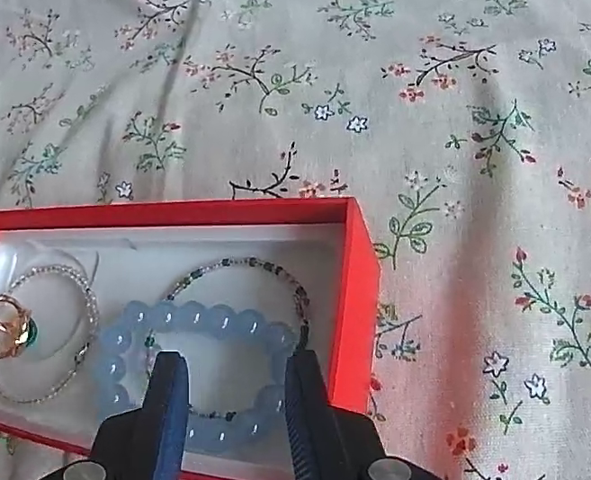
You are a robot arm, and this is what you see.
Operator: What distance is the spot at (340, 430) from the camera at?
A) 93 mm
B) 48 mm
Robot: A) 93 mm
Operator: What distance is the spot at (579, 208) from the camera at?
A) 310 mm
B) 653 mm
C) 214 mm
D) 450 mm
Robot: C) 214 mm
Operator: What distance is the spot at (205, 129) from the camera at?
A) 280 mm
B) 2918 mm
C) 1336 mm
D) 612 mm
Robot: A) 280 mm
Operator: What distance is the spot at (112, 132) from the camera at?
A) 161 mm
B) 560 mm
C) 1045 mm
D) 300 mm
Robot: D) 300 mm
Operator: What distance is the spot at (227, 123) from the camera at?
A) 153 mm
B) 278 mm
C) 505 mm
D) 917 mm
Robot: B) 278 mm
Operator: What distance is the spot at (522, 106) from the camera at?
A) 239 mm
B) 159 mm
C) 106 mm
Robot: A) 239 mm
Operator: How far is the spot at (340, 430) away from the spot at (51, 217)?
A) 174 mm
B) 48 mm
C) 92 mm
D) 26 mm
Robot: A) 174 mm
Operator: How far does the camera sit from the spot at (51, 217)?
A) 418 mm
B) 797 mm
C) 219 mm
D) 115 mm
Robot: C) 219 mm
